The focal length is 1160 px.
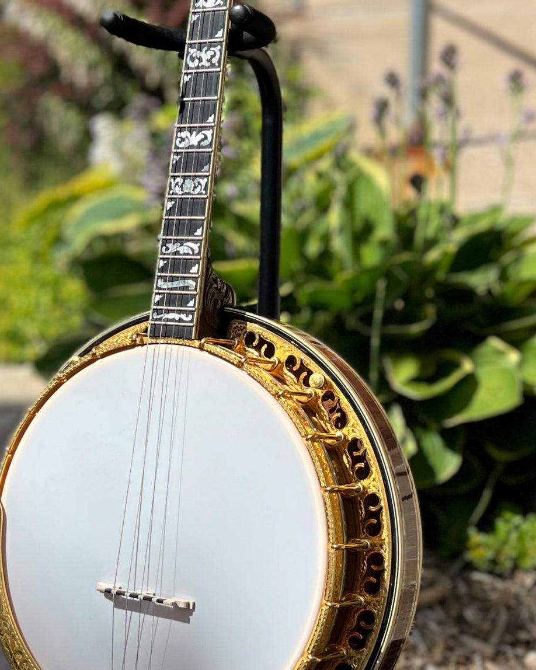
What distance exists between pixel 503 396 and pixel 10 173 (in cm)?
425

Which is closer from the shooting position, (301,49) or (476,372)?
(476,372)

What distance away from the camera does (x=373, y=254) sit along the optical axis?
2.49 metres

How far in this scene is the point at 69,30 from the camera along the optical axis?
5385mm

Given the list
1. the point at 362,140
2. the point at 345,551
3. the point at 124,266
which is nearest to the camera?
the point at 345,551

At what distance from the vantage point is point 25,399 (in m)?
3.46

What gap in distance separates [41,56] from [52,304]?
215cm

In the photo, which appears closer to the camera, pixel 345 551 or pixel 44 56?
pixel 345 551

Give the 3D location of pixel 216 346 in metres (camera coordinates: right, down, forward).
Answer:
(-0.06, 0.01, 1.42)

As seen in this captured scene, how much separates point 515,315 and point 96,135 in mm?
3145

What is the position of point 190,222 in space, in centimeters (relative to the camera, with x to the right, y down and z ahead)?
(-10, -15, 147)

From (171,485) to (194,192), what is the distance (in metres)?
0.37

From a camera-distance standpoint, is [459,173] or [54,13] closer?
[459,173]

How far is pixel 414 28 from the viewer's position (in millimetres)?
3170

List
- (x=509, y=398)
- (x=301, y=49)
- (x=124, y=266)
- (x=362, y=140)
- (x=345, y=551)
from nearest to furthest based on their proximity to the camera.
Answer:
1. (x=345, y=551)
2. (x=509, y=398)
3. (x=124, y=266)
4. (x=362, y=140)
5. (x=301, y=49)

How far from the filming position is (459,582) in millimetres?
2351

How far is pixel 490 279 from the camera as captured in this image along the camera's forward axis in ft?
8.00

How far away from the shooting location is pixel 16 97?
5810mm

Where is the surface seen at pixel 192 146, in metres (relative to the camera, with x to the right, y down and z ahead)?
(-0.10, -0.25, 1.50)

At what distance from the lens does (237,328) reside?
1468 millimetres

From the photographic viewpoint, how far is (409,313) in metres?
2.47

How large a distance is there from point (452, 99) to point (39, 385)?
1.64 meters

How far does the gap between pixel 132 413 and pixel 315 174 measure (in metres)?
1.53
